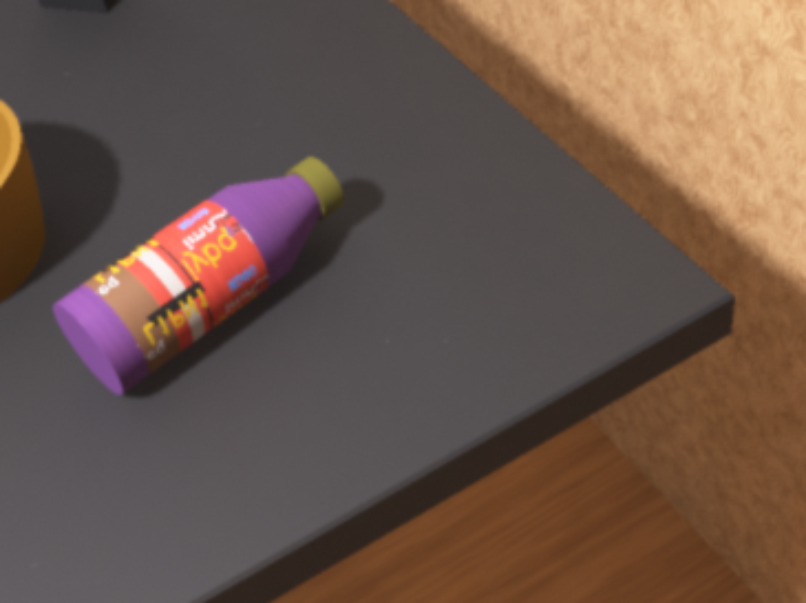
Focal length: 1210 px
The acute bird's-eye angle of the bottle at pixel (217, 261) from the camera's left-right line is 44°.
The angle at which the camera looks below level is 47°.
